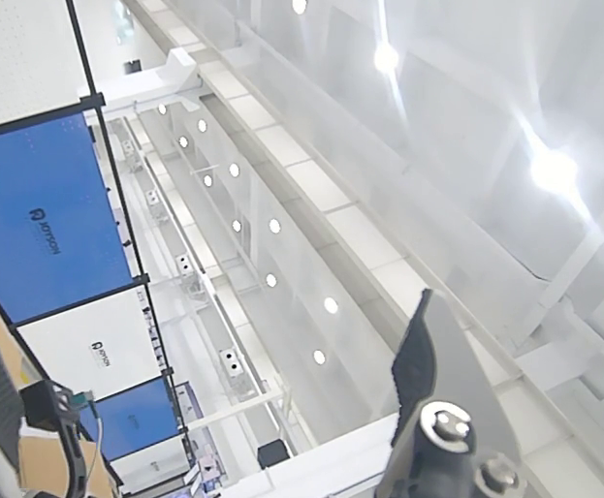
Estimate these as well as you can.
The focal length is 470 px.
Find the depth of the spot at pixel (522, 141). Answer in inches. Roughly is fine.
189 in
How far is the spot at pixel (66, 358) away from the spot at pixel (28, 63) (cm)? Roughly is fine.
257 cm
